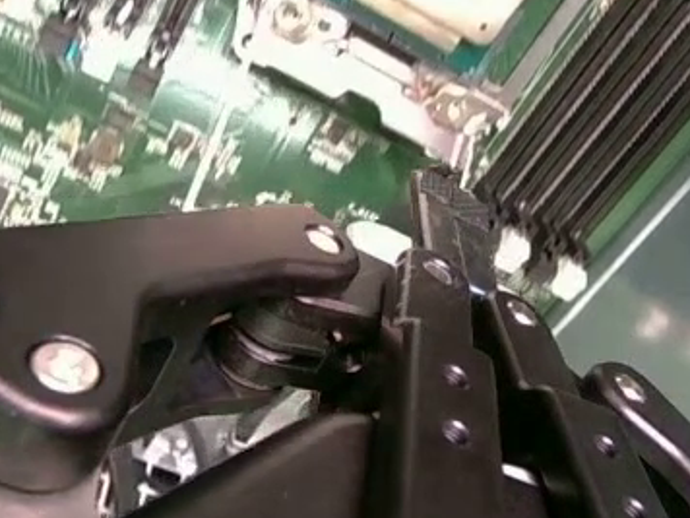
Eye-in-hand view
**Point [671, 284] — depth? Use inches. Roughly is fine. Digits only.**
8

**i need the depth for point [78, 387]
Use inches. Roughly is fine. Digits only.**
3

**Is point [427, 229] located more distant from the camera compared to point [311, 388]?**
Yes

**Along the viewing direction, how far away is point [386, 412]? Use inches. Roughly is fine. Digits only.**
4

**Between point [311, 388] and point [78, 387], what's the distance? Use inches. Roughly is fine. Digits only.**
2

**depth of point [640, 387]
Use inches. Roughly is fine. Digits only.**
5

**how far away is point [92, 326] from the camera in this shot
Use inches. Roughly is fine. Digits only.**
3

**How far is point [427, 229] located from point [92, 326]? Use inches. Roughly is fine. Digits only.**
3

